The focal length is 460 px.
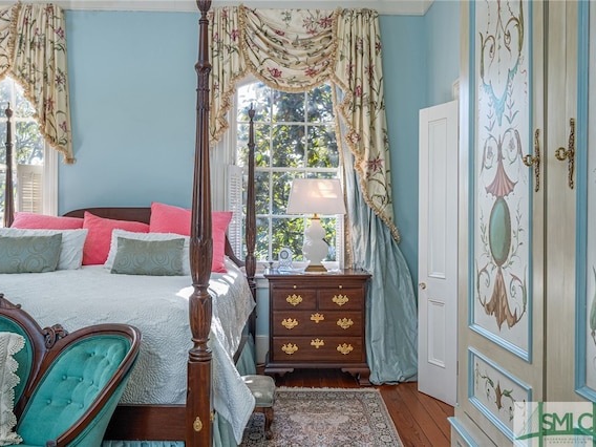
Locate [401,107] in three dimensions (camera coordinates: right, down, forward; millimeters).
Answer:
(892, -1003, 4030)

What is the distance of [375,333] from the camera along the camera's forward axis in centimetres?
373

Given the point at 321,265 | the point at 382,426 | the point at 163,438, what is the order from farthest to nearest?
the point at 321,265 → the point at 382,426 → the point at 163,438

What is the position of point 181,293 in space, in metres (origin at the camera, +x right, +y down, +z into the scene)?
(-0.56, 0.34, 2.21)

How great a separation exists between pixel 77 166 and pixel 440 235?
9.92 ft

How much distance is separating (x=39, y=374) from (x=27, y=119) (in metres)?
2.93

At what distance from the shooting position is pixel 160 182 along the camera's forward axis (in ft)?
13.0

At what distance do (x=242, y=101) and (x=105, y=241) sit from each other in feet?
5.63

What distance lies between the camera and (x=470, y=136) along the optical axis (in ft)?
4.48

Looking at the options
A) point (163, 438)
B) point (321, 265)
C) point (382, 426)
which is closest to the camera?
point (163, 438)

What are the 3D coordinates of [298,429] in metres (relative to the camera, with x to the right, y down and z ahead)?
(0.00, 1.23, 2.75)

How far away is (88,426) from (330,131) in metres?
3.18

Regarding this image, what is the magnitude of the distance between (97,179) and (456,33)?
307cm

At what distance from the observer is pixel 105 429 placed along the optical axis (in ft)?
5.65

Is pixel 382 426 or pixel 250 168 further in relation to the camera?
pixel 250 168

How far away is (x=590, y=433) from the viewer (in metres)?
0.84

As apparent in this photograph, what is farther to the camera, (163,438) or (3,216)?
(3,216)

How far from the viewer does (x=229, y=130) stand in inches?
160

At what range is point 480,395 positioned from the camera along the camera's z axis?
131cm

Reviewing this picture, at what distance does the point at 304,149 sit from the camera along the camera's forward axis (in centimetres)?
418

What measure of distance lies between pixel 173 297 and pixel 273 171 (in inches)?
87.6

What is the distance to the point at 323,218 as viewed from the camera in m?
4.18

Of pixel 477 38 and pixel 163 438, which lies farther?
pixel 163 438
